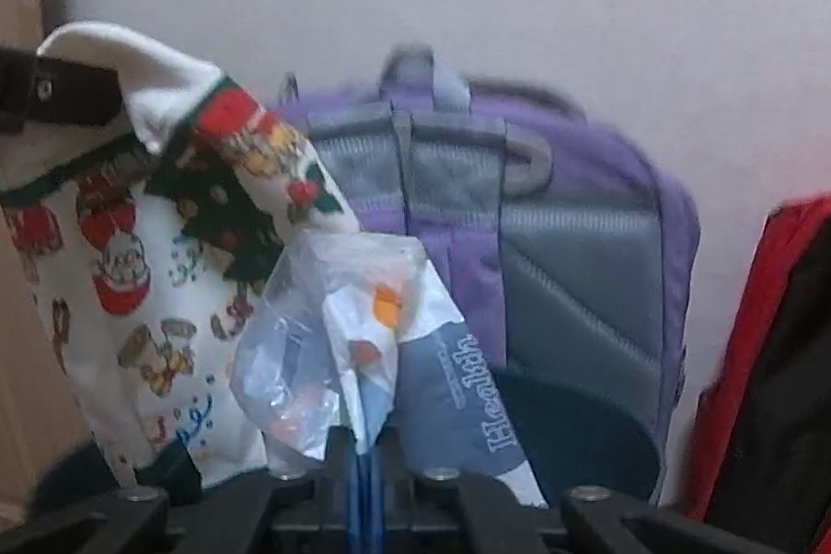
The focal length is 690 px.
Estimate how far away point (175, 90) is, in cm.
17.3
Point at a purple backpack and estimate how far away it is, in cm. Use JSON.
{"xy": [561, 243], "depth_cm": 34.6}
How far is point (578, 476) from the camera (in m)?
0.32
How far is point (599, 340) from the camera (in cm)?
35.9
